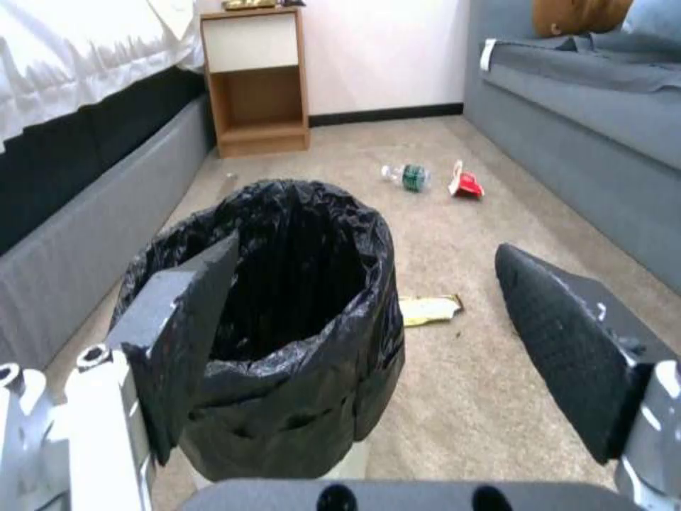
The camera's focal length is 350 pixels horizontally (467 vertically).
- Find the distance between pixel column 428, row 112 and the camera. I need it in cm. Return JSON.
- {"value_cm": 184.9}
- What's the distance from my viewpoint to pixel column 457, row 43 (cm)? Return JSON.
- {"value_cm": 174.1}
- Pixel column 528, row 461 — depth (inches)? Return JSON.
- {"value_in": 19.3}
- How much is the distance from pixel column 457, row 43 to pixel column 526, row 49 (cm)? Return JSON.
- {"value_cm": 62.9}
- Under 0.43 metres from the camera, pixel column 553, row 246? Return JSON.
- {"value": false}
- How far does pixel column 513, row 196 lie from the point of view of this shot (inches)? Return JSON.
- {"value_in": 43.6}
